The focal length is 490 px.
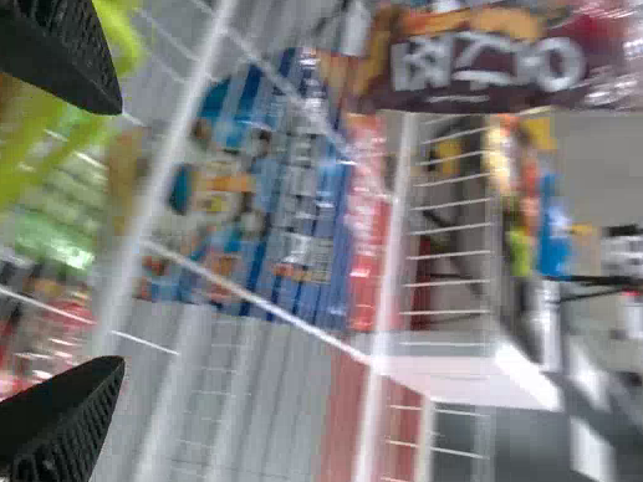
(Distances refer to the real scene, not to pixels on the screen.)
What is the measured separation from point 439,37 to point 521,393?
6.224 ft

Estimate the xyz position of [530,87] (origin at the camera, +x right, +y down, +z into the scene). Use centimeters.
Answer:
(17.6, -13.0, 41.1)

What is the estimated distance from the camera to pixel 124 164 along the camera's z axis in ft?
1.721

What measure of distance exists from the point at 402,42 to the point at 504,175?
0.953 metres

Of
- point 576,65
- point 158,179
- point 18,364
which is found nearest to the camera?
point 158,179

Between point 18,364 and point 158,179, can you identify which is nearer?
point 158,179

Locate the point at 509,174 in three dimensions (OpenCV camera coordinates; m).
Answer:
(0.504, -0.179, 1.316)

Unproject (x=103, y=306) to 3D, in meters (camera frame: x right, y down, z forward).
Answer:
(-0.107, 0.032, 0.239)

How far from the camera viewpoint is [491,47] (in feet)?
1.379

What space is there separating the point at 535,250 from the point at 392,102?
1.151m

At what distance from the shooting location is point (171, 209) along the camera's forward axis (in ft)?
1.569

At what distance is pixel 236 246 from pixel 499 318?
1087 millimetres

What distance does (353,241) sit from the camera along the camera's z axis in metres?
0.463

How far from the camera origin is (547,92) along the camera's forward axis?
408 mm

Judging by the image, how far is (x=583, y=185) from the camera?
2.008 metres

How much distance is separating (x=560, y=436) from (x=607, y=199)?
3.122m

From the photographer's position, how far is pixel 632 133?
5.725 feet

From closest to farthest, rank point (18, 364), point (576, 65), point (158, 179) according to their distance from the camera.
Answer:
point (158, 179) → point (576, 65) → point (18, 364)

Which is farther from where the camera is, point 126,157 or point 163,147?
point 126,157

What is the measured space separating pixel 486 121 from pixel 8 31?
1.316 meters

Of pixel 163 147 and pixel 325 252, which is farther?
pixel 325 252

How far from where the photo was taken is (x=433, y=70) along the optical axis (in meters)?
0.429

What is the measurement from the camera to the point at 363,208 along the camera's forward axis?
47.6 centimetres
